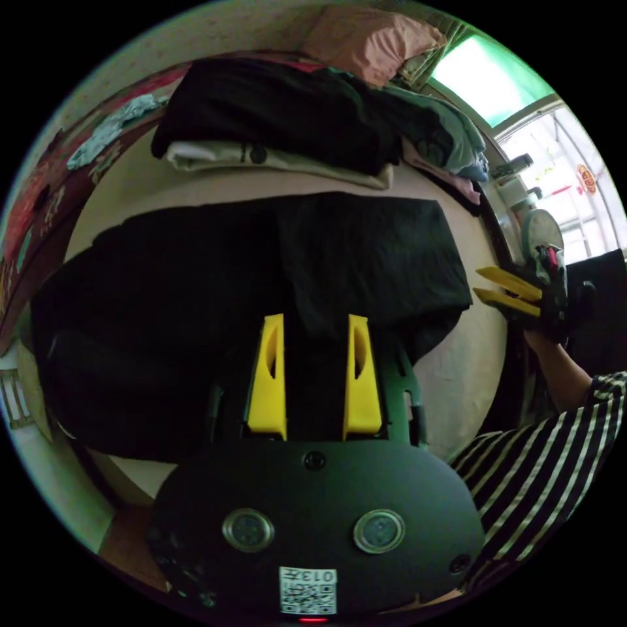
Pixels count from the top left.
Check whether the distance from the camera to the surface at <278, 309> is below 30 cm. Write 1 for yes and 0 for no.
1
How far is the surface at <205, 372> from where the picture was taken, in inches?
6.0 in.
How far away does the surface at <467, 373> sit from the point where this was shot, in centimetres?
29.5 cm.
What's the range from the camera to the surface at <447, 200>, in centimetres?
33.2 cm.
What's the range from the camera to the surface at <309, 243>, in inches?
7.7 in.
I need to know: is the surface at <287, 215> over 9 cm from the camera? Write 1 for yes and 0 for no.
1
